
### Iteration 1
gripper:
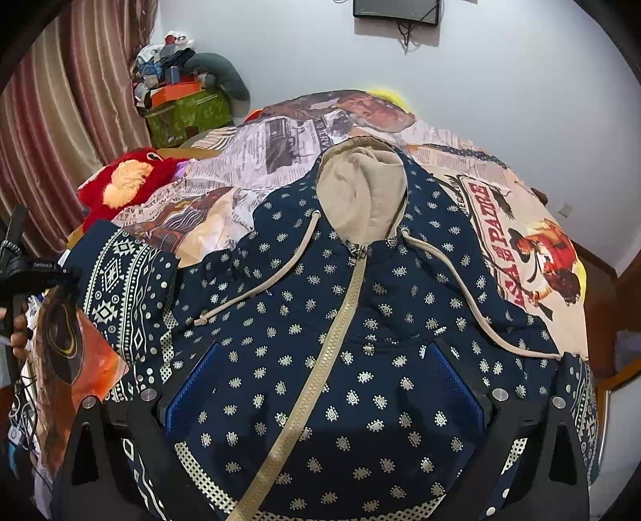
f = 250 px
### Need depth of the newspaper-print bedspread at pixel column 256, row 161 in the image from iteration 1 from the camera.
44.9 cm


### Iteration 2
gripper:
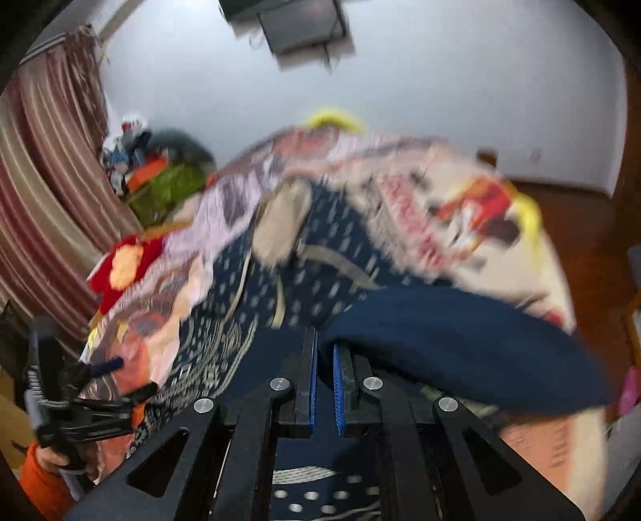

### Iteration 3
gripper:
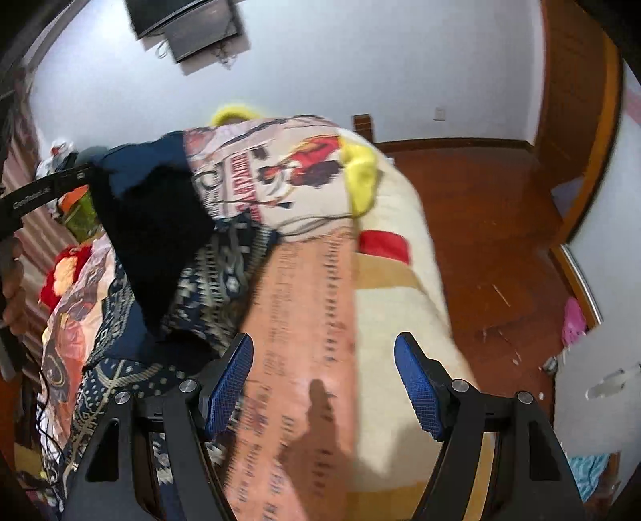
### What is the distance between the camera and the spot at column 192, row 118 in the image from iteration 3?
116.5 cm

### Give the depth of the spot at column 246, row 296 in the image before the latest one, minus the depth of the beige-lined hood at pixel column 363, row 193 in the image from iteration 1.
5.6 cm

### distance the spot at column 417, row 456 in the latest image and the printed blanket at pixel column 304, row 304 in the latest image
16.1 cm

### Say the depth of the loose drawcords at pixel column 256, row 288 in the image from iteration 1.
25.0 cm

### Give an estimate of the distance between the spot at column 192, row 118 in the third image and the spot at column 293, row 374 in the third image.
162.5 cm

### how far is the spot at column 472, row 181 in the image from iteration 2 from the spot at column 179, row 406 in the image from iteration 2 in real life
58.3 cm

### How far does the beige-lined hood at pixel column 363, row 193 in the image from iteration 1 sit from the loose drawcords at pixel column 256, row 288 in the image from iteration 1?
15.8 cm

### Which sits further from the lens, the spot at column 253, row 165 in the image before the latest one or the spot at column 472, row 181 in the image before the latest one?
The spot at column 253, row 165 in the image before the latest one

